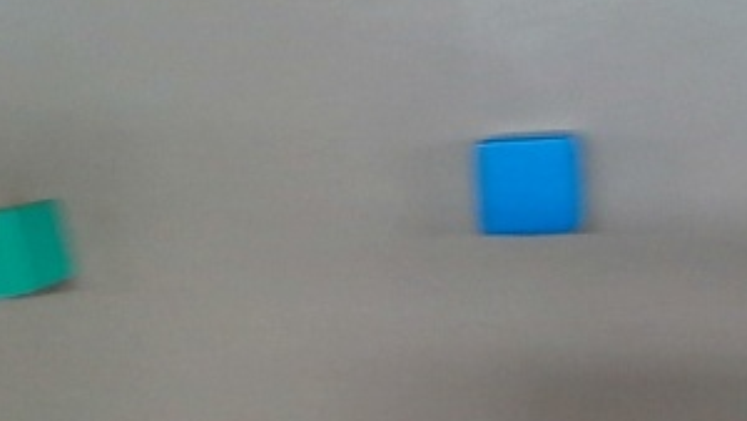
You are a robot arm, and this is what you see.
Input: For my lab report, what is the width of the block at pixel (529,175)? Answer in centimeters.
Output: roughly 5.2cm
Input: distance camera the block at pixel (529,175)
Answer in centimeters.
Output: Around 49.2cm.
